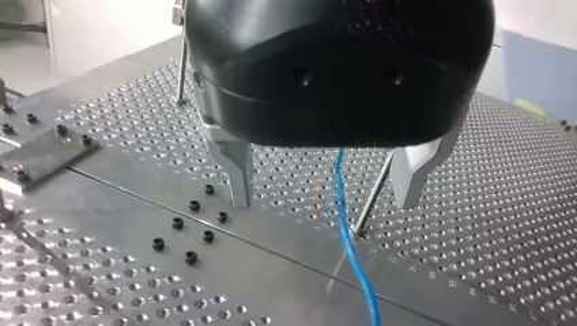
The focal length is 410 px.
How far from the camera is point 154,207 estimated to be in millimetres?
387

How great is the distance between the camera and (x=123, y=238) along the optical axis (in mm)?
348

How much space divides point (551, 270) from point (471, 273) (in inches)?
4.31

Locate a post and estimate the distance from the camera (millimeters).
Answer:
(373, 200), 411 millimeters

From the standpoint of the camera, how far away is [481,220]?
1.665 ft

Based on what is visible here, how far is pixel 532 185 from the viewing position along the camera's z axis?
24.56 inches

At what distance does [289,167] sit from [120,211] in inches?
7.94

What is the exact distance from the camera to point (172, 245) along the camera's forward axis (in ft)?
1.161

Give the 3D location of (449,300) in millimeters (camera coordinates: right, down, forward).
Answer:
(145, 118, 382)

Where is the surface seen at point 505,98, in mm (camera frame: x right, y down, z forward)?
(538, -186, 1048)

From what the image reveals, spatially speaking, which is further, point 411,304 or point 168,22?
point 168,22

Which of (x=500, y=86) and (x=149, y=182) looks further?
(x=500, y=86)

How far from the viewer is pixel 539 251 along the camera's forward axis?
483 mm

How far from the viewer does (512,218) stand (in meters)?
0.532

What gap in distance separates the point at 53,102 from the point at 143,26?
4.186ft

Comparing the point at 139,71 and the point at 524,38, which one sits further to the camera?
the point at 524,38

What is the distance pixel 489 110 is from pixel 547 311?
0.551m

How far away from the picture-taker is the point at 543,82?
113.4cm
